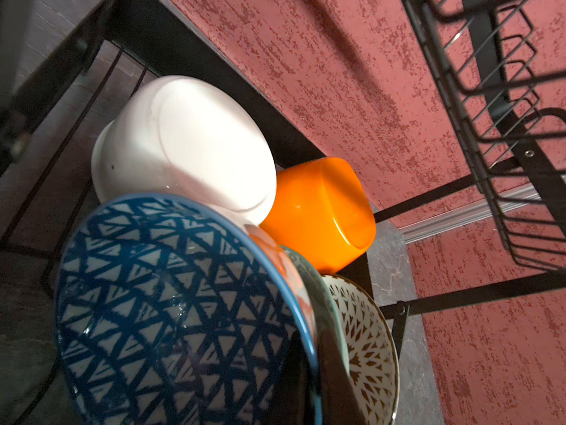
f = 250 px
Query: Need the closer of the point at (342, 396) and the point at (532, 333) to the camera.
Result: the point at (342, 396)
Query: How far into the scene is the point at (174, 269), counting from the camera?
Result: 14.0 centimeters
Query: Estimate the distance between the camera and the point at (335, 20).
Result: 30.8 centimeters
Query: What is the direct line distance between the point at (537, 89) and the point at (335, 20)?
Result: 33.6 centimeters
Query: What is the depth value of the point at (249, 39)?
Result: 34.2 centimeters
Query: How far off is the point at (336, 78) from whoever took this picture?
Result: 36.9 centimeters
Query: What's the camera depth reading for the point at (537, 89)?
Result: 34.9 centimeters
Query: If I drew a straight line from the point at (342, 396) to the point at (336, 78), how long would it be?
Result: 39.0 centimeters
